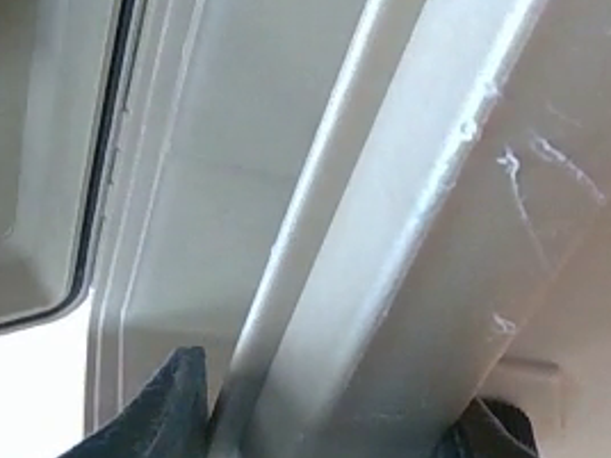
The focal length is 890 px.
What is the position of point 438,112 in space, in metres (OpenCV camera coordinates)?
(0.013, -0.011, 0.083)

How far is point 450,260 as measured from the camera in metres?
0.09

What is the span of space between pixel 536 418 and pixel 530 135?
0.08 m

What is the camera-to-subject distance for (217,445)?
12.9 cm

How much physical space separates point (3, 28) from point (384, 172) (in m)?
0.32

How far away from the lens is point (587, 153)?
84 mm

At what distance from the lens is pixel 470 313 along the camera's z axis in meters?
0.10

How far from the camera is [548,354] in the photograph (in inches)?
5.28

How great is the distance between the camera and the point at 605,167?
86mm

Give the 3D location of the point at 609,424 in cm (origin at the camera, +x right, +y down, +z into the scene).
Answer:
(5.5, 3.5, 15.4)

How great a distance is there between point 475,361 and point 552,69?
40 millimetres

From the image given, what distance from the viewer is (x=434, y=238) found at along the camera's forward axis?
0.09m

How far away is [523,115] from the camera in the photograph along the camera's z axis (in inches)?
3.12

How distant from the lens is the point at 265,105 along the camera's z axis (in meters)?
0.34

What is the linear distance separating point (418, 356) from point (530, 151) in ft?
0.10

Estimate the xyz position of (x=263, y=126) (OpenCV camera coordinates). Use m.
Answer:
(-0.016, -0.039, 0.347)
